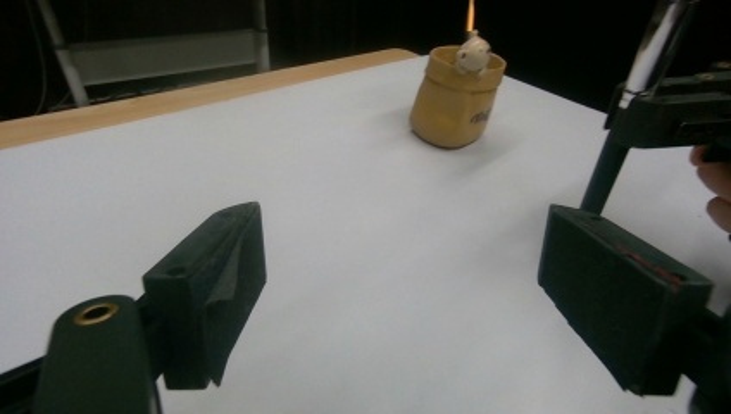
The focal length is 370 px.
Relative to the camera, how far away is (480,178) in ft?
1.103

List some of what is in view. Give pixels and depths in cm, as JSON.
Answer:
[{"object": "wooden cup", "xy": [454, 95], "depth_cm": 33.6}]

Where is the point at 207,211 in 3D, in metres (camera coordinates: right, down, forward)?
(-0.112, 0.003, 0.267)

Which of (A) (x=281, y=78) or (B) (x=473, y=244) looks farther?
(A) (x=281, y=78)

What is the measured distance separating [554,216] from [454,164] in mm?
266

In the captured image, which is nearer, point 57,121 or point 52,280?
point 52,280

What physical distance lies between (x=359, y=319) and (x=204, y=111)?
28.7 centimetres

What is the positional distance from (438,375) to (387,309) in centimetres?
4.5

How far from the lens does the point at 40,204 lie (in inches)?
9.97

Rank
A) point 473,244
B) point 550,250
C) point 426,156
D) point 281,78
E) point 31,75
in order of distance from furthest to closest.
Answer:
point 31,75
point 281,78
point 426,156
point 473,244
point 550,250

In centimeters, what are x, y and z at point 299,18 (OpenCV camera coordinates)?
(-30.3, -87.4, 172.2)

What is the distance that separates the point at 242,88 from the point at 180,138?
6.58 inches

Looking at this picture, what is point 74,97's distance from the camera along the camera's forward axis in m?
1.354

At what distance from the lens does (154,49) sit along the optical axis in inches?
58.85

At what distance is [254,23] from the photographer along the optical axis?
1651 mm

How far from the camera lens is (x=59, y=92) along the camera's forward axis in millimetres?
1421

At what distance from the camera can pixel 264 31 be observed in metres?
1.658

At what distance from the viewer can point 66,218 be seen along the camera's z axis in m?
0.246
